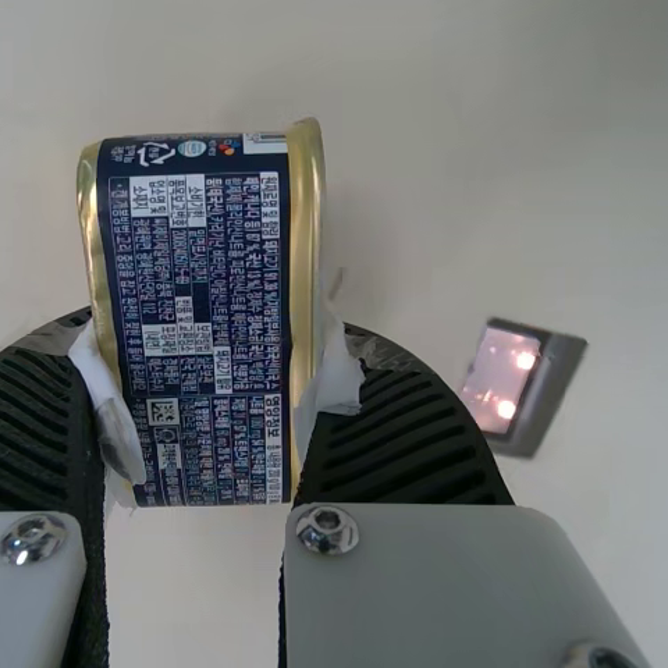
- How far should the jaws open to grab the can at (205, 266)? (Unit: mm) Roughly is fine.
= 43
- please estimate depth for the can at (205, 266)
(Unit: mm) Roughly is fine.
= 100
- Measure longest side of the can at (205, 266). (Unit: mm) Roughly is fine.
= 77
